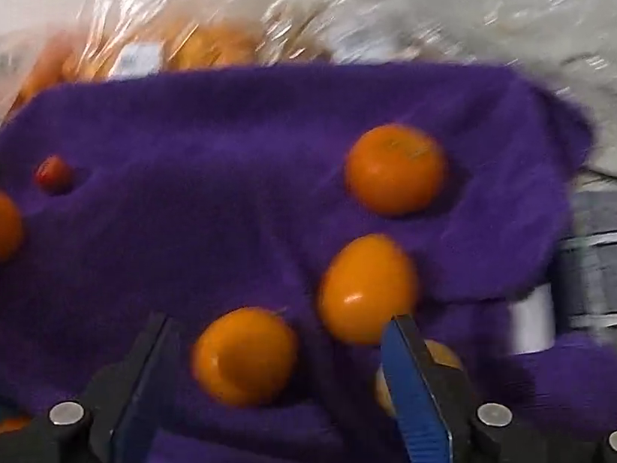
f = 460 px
1. Would you mind estimating how wide the round orange seen at (245, 355) is?
around 3.2 cm
2. The towel seen at (242, 161) is how far from the camera?
around 24.8 cm
3. What's the distance from my viewpoint to the oval fruit seen at (365, 289)?
around 14.6 cm
4. Range to the round orange seen at (245, 355)?
around 13.9 cm
